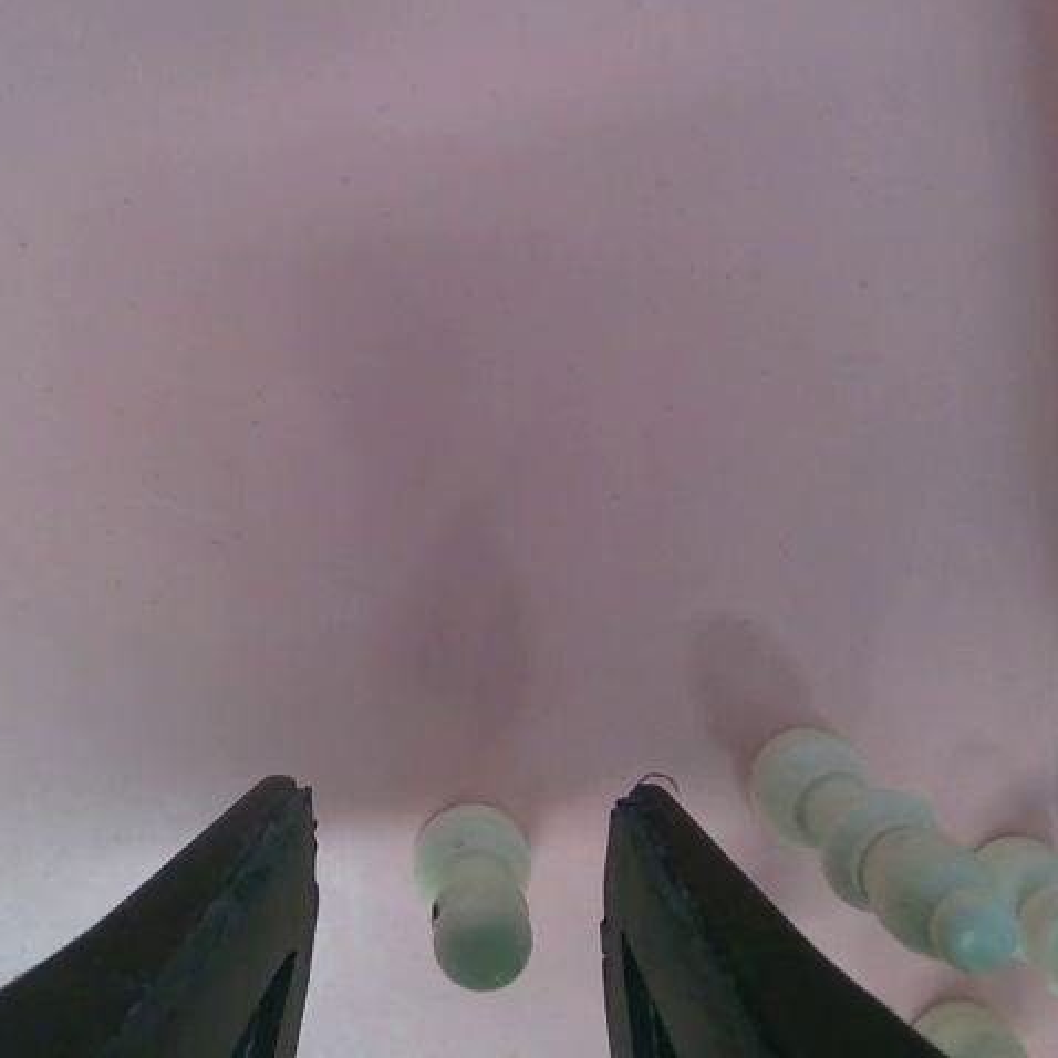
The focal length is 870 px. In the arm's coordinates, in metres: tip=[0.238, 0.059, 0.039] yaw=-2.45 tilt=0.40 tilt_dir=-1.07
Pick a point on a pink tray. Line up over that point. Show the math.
Pink tray: at (408, 403)
Going straight down, the gripper lands at: (457, 752)
Gap right in the picture ≈ -0.007 m
Gap up in the picture ≈ 0.049 m
Picture right, in the arm's axes = (cos(yaw), sin(yaw)) = (cos(-2.45), sin(-2.45)) = (-0.770, -0.638)
Picture up, in the arm's axes = (-sin(yaw), cos(yaw)) = (0.638, -0.770)
Move = gap right × picture right + gap up × picture up = -0.007 × (-0.770, -0.638) + 0.049 × (0.638, -0.770) = (0.037, -0.033) m
Target = tip + move = (0.238, 0.059) + (0.037, -0.033) = (0.275, 0.026) m
Length of the move = √(0.037² + (-0.033)²) = 0.050 m
Lined up before moving (within 0.02 m)? 0.050 ≥ 0.02, so no
